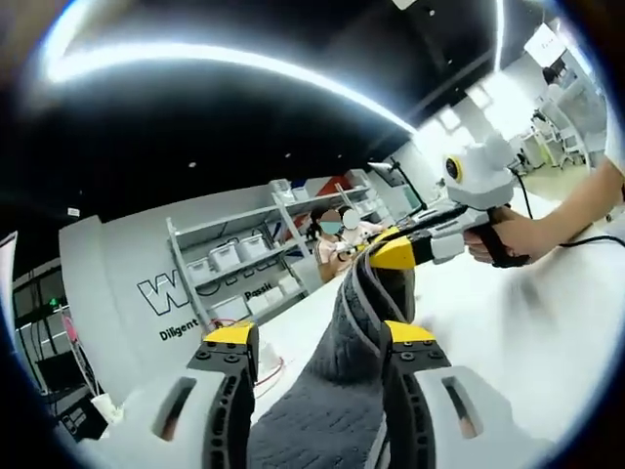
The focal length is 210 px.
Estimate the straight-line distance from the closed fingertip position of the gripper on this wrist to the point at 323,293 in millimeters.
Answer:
872

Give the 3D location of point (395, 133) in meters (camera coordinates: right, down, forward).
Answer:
(1.994, -2.559, 4.542)

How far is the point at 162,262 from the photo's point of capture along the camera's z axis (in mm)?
2045

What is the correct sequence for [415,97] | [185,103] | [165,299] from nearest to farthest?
1. [185,103]
2. [165,299]
3. [415,97]

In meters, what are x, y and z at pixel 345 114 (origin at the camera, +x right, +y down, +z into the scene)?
(0.487, -2.024, 3.072)

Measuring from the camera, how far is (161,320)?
68.25 inches

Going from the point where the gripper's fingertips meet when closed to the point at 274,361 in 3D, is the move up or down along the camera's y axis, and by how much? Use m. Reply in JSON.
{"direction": "down", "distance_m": 0.209}

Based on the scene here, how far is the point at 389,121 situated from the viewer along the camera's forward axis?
12.738 feet

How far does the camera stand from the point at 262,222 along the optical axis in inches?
120.84

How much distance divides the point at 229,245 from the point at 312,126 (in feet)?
7.261

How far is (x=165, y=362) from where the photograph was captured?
1516 mm

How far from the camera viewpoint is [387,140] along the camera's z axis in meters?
4.679

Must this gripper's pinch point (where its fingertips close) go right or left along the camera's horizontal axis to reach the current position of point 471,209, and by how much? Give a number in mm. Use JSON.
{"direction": "right", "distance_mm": 155}

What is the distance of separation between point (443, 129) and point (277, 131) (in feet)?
15.070

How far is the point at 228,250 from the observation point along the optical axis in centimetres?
204.4

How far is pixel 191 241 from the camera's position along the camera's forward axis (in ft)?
7.017

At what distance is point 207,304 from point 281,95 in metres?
2.718

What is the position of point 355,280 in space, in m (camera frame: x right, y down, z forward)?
(0.035, 0.041, 0.177)

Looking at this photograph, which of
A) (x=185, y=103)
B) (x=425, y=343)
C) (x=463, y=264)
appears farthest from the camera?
(x=185, y=103)

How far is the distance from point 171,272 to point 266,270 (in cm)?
136.3

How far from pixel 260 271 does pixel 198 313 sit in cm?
108.1

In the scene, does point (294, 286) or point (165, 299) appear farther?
point (294, 286)

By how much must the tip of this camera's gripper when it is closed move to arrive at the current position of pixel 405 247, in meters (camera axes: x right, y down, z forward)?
(0.084, -0.038, 0.053)

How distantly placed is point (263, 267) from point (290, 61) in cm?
273.6

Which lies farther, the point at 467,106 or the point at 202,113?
the point at 467,106

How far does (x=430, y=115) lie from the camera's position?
172.68 inches

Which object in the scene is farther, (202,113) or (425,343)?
(202,113)
